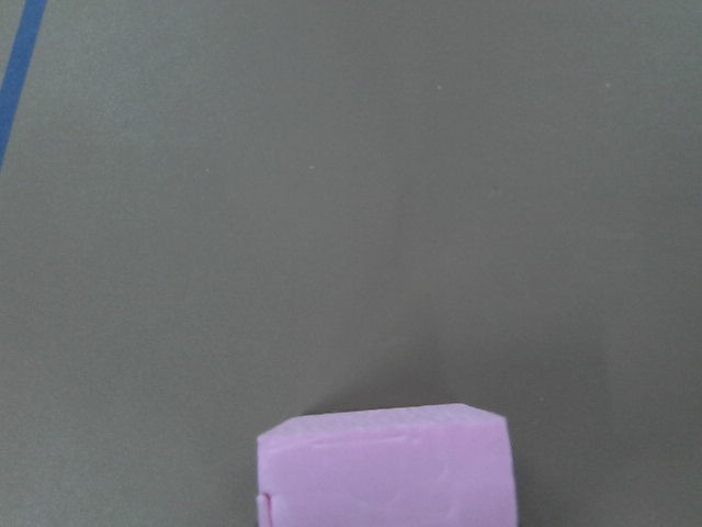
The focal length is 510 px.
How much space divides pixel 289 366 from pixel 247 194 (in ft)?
0.23

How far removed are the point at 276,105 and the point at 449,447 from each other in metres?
0.15

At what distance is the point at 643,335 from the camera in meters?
0.18

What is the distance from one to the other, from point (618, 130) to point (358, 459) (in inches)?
6.34

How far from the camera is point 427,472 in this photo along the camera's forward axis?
0.13m

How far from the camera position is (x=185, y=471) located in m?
0.19

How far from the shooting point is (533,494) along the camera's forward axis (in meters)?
0.18

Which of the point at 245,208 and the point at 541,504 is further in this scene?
the point at 245,208

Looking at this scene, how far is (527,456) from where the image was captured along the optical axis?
0.18 m

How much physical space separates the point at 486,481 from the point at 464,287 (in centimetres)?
7.8

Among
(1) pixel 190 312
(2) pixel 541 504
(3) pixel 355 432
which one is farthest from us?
(1) pixel 190 312

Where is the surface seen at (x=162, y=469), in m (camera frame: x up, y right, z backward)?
(-0.076, -0.070, -0.189)

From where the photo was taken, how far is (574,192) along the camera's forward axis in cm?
19.6

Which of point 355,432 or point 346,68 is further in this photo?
point 346,68

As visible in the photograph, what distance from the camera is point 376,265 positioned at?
7.77 inches

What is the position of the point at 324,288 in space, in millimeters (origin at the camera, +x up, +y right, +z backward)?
(-9, -10, -197)

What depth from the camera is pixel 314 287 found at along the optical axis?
0.20 meters

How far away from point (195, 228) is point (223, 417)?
0.07 m

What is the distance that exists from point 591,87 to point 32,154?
23.5 centimetres

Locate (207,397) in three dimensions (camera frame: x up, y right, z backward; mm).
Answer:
(-50, -54, -193)

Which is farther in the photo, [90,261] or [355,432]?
[90,261]

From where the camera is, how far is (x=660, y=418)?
0.18m

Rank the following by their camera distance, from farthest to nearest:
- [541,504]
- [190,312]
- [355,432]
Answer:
[190,312] > [541,504] > [355,432]
